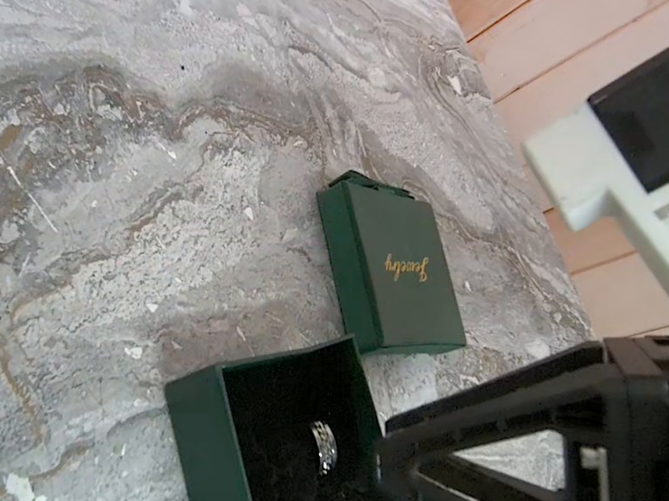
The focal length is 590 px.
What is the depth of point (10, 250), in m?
0.199
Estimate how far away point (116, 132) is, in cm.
24.4
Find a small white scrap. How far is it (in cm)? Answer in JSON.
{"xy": [28, 498], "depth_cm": 17.8}
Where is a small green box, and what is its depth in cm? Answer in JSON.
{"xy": [396, 294], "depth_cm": 30.6}
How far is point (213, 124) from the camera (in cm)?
28.6
